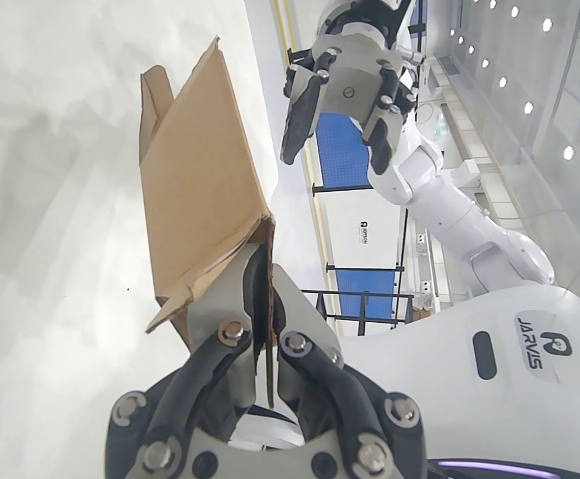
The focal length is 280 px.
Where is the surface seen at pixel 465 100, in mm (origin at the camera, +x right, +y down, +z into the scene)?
(3390, -2678, 5730)

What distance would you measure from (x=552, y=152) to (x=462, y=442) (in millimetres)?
5246

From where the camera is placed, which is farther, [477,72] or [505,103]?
[477,72]

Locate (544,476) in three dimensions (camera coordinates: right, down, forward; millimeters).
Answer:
(285, 259, 273)

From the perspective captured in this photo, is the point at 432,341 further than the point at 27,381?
Yes

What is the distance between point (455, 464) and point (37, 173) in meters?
0.571

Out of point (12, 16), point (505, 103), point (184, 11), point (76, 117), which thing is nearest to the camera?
point (12, 16)

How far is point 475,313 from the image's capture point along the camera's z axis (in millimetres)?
425

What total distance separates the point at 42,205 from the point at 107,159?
0.273ft

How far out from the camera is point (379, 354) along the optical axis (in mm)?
480

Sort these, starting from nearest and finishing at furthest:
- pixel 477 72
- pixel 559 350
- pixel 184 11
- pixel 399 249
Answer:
pixel 559 350 < pixel 184 11 < pixel 399 249 < pixel 477 72

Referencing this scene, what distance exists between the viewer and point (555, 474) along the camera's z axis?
26.7cm

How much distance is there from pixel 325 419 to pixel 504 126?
6.373 metres

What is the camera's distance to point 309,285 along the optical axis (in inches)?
136.79

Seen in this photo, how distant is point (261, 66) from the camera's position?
7.230 feet

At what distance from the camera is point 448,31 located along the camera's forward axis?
5.695 m

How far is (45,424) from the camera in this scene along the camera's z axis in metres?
0.189

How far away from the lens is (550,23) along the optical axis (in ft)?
12.540

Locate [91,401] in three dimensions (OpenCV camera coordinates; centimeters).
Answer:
(-18.9, 15.4, 23.3)

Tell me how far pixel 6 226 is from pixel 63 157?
7.6cm

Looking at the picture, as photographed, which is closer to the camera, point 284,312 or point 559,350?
point 284,312

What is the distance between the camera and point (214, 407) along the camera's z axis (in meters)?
0.071

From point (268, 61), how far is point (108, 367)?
103.80 inches
